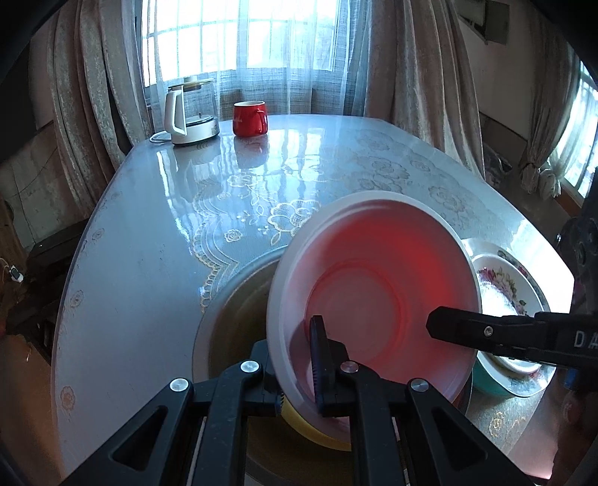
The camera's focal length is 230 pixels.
delta depth the spot at pixel [111, 275] vs the spot at pixel [270, 381], in millimeters? Return JSON.
=> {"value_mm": 132}
delta depth the spot at pixel [333, 284] vs the spot at pixel [354, 391], in millimeters? Return JSON.
=> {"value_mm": 65}
delta depth the spot at pixel [303, 295] vs the spot at pixel [332, 424], in millimeters? Return JSON.
=> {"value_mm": 44}
Checking: how far is the spot at pixel [111, 344] from my camera right now, in millimeters? Return JSON.
=> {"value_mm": 154}
